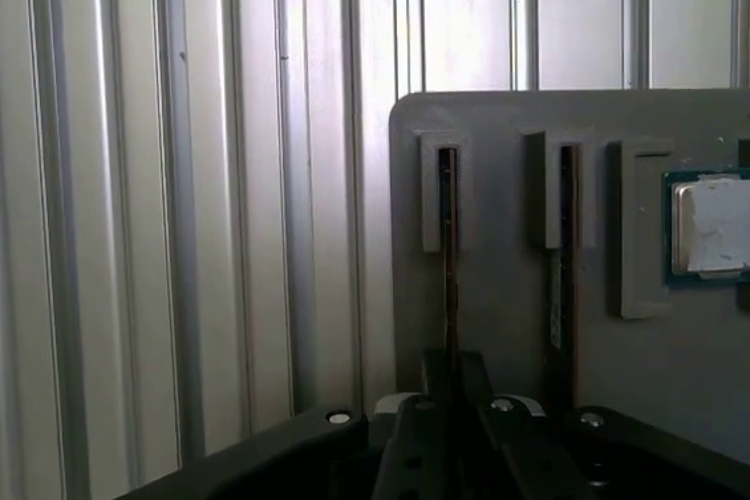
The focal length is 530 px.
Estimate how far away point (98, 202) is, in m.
0.17
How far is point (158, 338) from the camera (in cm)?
17.9
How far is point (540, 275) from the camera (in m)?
0.17
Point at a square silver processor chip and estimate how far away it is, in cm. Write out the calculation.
Location: (720, 219)
Endpoints: (720, 175), (720, 276)
Span in the image = 276 - 175 = 101 px
Actual span ≈ 3.2 cm
Distance from the camera = focal length · actual span / span in the image = 530 · 3.2 / 101 = 16.8 cm
